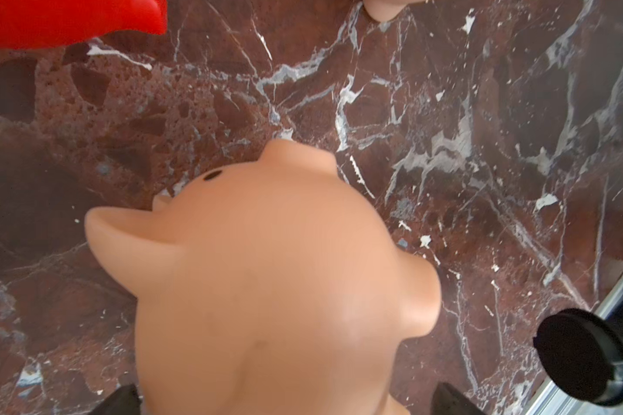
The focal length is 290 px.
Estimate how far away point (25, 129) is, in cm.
13.2
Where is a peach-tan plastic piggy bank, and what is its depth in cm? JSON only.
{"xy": [272, 281], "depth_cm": 7.9}
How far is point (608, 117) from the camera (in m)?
0.27
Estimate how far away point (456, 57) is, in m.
0.20
